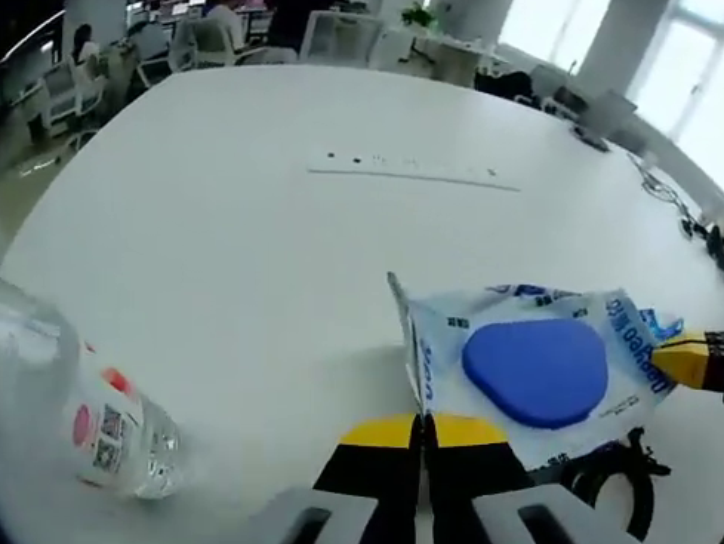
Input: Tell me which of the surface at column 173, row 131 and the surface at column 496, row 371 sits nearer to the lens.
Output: the surface at column 496, row 371
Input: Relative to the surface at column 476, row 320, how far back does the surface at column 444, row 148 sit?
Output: about 26.6 cm
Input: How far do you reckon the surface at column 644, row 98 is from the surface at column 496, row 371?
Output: about 284.6 cm
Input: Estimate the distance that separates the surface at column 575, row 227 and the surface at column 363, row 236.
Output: about 30.7 cm
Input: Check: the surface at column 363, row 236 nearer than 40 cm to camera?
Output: yep
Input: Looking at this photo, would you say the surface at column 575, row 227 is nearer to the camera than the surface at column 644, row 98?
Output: yep
